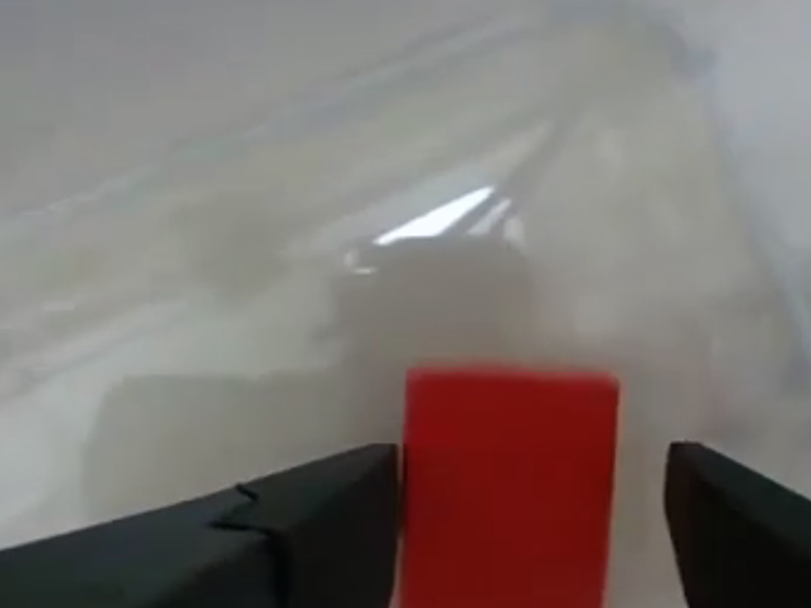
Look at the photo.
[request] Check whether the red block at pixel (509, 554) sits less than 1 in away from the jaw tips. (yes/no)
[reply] Yes
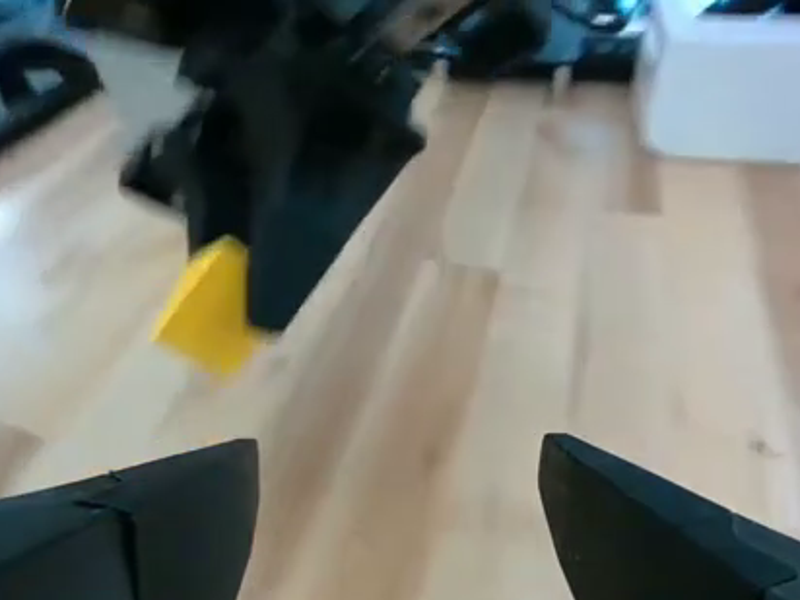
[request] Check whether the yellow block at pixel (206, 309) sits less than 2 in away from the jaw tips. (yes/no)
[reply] No
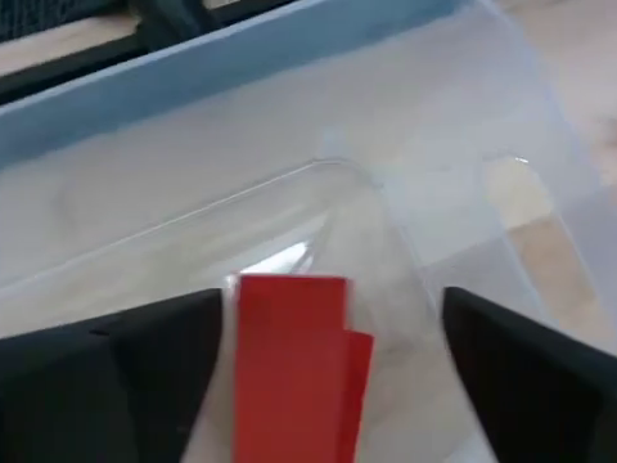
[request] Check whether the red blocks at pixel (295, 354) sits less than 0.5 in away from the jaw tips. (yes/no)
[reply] No
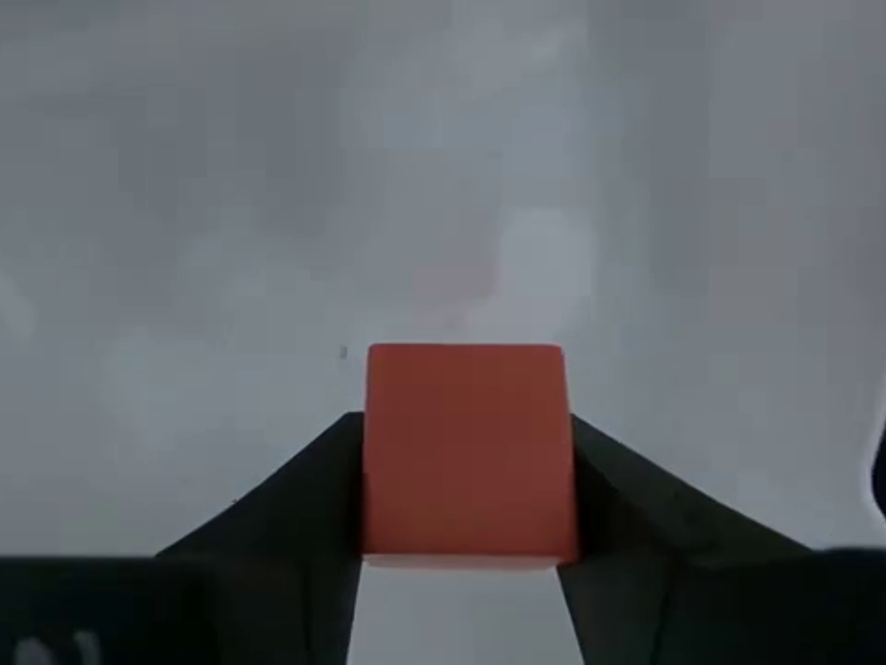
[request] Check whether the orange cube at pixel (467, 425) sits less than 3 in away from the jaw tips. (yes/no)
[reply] Yes
